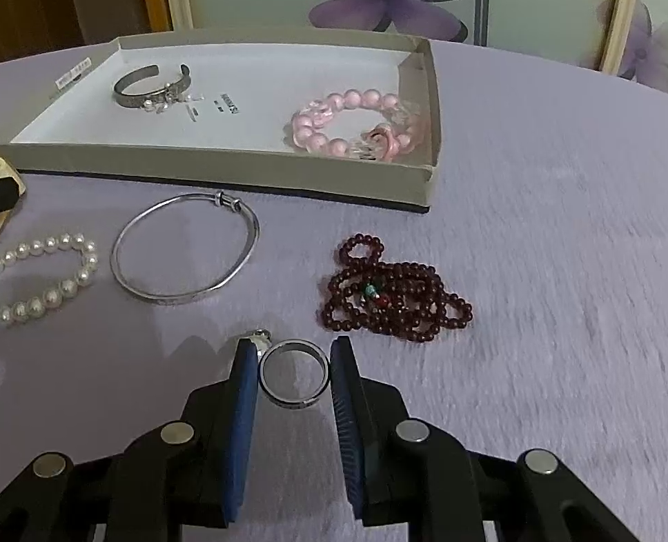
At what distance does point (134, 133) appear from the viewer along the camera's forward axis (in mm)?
257

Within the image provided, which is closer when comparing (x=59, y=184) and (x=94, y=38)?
(x=59, y=184)

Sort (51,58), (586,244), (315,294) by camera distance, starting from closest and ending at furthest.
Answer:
(315,294)
(586,244)
(51,58)

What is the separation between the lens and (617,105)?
310mm

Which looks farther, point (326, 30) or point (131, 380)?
point (326, 30)

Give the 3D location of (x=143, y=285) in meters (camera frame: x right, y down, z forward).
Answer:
(-0.085, 0.007, 0.177)

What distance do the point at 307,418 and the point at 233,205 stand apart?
11.4 cm

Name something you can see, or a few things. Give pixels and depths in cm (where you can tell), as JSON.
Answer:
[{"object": "small silver ring", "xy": [294, 373]}, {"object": "tray", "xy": [227, 173], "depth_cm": 20.8}, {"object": "pearl bracelet", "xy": [34, 280]}, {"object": "silver bangle", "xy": [185, 249]}, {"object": "dark red bead strand", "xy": [393, 290]}]

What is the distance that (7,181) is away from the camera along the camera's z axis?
0.18 metres

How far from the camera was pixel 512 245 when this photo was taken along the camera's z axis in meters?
0.20

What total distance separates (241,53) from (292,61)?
1.93 inches

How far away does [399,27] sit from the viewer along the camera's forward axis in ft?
2.17

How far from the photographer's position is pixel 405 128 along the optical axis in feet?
0.81

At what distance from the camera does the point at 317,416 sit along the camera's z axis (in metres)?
0.14

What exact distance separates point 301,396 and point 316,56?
0.937 feet

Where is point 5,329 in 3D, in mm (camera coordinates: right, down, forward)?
(-154, 31, 157)

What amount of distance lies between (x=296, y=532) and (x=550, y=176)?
23.2 cm

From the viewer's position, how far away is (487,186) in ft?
0.74
